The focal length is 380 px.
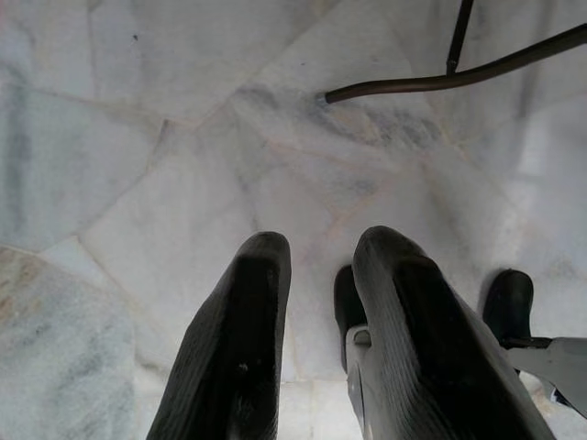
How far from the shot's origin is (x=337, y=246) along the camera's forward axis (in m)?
0.646

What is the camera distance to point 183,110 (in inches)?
26.46

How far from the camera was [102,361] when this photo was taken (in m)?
0.644

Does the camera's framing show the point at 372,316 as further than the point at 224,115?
No

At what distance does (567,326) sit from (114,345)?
78.8cm

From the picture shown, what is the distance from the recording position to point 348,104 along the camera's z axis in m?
0.669

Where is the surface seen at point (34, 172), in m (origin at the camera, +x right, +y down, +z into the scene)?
(-0.484, -0.080, 0.675)

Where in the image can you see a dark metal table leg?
(440,78)

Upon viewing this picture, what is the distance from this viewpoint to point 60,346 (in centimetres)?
64.8

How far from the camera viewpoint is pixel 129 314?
650 millimetres

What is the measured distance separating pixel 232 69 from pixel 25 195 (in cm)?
44.6

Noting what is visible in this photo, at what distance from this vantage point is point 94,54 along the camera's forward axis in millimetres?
671

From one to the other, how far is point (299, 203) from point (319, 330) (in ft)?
0.733

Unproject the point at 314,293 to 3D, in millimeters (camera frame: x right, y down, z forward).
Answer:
(29, 134, 640)

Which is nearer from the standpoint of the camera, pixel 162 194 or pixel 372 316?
pixel 372 316

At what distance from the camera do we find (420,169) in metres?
0.654

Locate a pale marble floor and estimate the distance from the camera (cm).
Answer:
[138,138], 68.0 cm

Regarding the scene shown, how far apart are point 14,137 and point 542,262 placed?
3.181 feet
